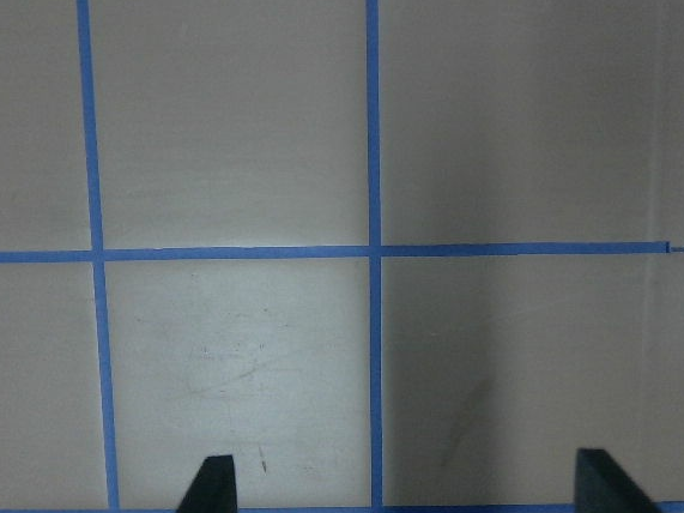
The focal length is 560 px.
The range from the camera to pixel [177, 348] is 49 centimeters.
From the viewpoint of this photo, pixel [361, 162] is 47 centimeters away.
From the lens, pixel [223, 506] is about 13 centimeters away.
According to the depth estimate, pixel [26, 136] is 48 centimeters from the camera.
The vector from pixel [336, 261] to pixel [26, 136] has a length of 28 centimeters.
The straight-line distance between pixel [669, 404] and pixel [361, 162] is 35 centimeters.
